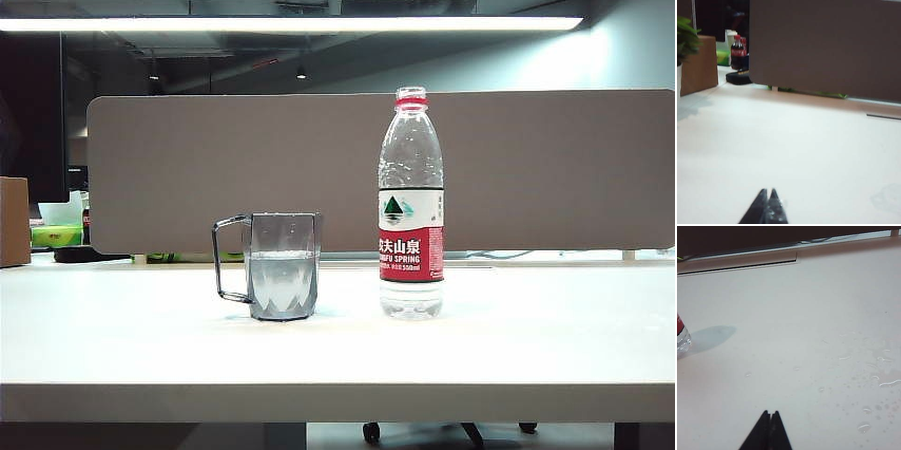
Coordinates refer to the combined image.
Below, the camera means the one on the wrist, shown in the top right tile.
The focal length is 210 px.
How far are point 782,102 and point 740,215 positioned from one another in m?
0.471

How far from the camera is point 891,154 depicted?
1.569ft

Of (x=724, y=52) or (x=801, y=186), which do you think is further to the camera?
(x=724, y=52)

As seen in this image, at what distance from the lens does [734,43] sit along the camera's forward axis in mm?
1048

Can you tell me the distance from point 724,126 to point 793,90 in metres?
0.376

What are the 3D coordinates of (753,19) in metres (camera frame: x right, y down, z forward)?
(-0.123, -0.322, 0.744)

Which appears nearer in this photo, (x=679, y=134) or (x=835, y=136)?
(x=679, y=134)

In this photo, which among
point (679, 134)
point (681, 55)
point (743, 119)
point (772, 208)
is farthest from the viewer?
point (743, 119)

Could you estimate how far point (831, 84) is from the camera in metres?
0.789

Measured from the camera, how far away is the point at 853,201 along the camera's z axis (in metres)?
0.337

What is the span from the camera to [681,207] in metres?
0.302

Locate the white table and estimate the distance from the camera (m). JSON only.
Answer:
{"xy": [790, 149], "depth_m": 0.459}

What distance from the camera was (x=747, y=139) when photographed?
0.484 meters

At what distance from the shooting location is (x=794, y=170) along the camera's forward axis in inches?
15.54

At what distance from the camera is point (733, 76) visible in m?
0.878

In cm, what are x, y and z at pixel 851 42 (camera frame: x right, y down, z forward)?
(21.1, -23.6, 72.0)

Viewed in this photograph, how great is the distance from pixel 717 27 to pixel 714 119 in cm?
53.6

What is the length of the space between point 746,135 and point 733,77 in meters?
0.445
